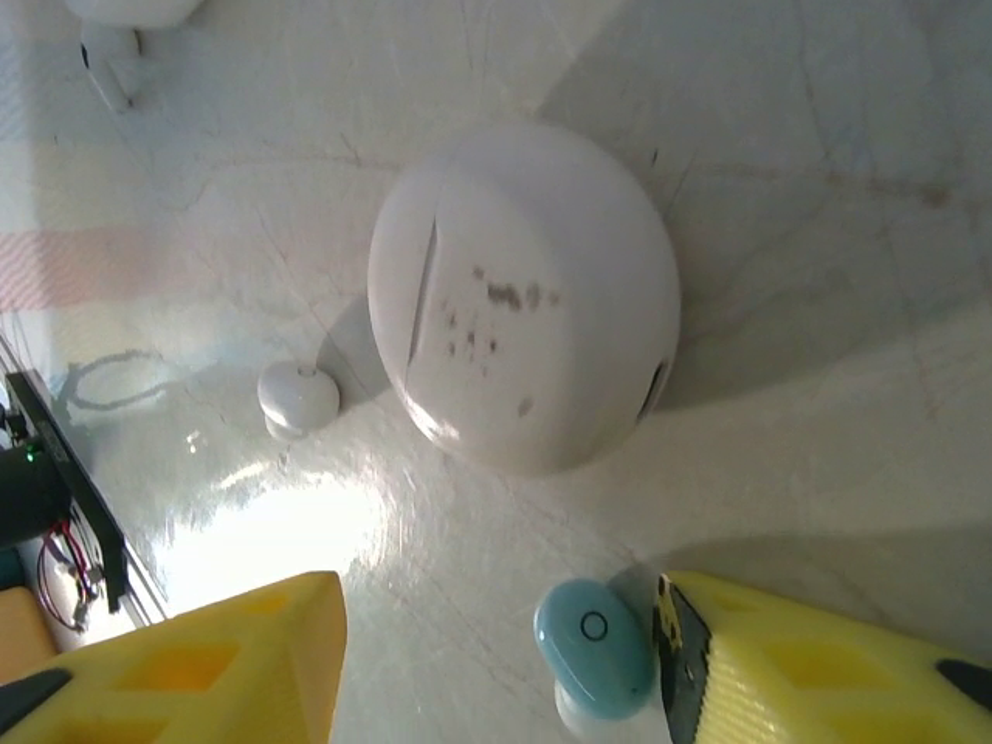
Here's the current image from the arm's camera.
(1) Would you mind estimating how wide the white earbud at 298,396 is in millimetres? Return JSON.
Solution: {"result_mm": 19}
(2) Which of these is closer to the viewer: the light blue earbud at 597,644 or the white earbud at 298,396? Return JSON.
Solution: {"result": "light blue earbud"}
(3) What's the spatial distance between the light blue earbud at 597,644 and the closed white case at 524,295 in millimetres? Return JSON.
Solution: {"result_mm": 56}
